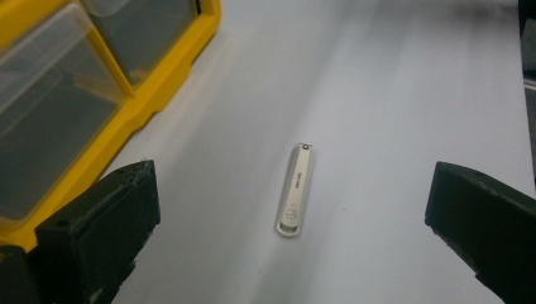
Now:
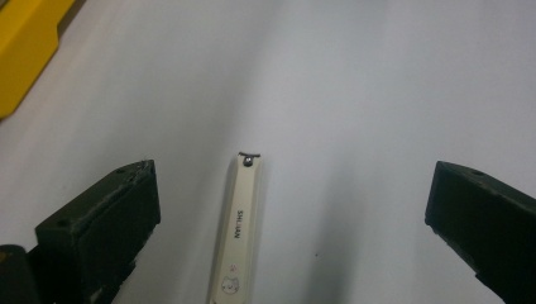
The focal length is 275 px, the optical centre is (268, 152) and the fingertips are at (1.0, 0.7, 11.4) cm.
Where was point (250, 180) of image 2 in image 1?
[306, 157]
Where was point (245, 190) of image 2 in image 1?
[303, 162]
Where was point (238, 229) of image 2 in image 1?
[298, 183]
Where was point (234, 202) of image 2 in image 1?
[296, 168]
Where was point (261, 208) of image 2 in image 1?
[310, 177]
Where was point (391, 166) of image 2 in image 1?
[399, 165]
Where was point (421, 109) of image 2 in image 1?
[423, 130]
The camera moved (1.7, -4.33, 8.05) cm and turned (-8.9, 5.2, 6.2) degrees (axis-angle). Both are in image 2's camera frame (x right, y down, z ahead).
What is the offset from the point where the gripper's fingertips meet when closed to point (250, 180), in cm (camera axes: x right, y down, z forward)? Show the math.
Same point in image 1: (306, 157)
Lens distortion: small
With the camera's turn undone = (306, 157) rotated by (8.9, -5.2, -6.2) degrees = (279, 111)
Parallax in y = 111 - 180 = -69 px
Pixels from centre = 111 - 152 = -41 px
Depth = (focal length · move down - pixels from centre · move ahead) / parallax = (275 · (-4.33) - (-41) · 8.05) / (-69) = (-1190.75 - (-330.05)) / (-69) = -860.7 / (-69) = 12.5 cm
Right of the camera = (x - centre x) · depth / focal length = (250 - 268) · 12.5 / 275 = -0.8 cm
Down from the camera = (y - centre y) · depth / focal length = (180 - 152) · 12.5 / 275 = 1.3 cm
From the fingertips = (right, down, depth) - fingertips = (-0.8, 1.3, 12.5) - (1.0, 0.7, 11.4) = (-1.8, 0.6, 1.1) cm
Between the fingers? maybe
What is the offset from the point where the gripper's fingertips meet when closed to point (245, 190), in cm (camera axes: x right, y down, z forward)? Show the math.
Same point in image 1: (303, 162)
Lens distortion: small
With the camera's turn undone = (303, 162) rotated by (8.9, -5.2, -6.2) degrees = (277, 117)
Parallax in y = 117 - 190 = -73 px
Pixels from centre = 117 - 152 = -35 px
Depth = (focal length · move down - pixels from centre · move ahead) / parallax = (275 · (-4.33) - (-35) · 8.05) / (-73) = (-1190.75 - (-281.75)) / (-73) = -909 / (-73) = 12.5 cm
Right of the camera = (x - centre x) · depth / focal length = (245 - 268) · 12.5 / 275 = -1.0 cm
Down from the camera = (y - centre y) · depth / focal length = (190 - 152) · 12.5 / 275 = 1.7 cm
From the fingertips = (right, down, depth) - fingertips = (-1.0, 1.7, 12.5) - (1.0, 0.7, 11.4) = (-2.0, 1.0, 1.1) cm
Between the fingers? maybe
